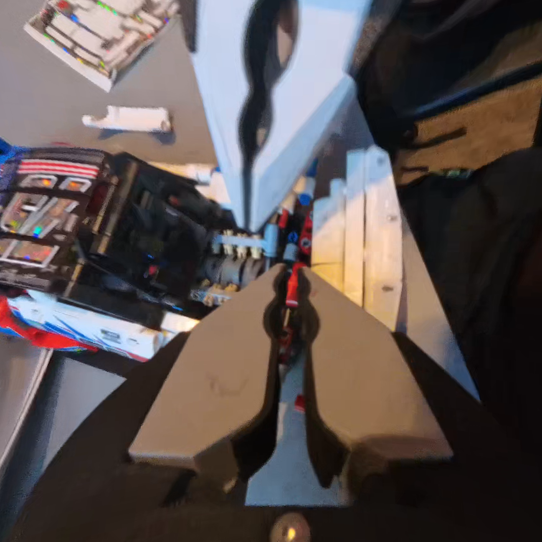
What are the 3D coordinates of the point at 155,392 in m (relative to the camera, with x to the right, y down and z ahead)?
(-0.026, 0.029, 0.077)

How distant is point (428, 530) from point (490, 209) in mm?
261

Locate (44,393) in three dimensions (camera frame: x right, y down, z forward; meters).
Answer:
(-0.144, 0.081, 0.222)

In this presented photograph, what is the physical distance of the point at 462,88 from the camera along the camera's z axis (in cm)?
21.6

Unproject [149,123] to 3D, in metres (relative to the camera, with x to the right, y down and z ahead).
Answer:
(-0.087, -0.106, 0.269)

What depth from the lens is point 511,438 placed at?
61 mm

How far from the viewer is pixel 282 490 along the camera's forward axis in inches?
6.25

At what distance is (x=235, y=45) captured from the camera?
12.6cm

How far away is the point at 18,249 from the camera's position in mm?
169

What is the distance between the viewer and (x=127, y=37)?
0.323 meters

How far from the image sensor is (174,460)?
6.2 cm

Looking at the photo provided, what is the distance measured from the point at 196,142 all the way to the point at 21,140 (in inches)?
6.85

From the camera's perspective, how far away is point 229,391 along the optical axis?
7.6cm

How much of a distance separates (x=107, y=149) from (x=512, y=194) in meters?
0.312

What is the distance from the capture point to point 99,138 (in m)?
0.293
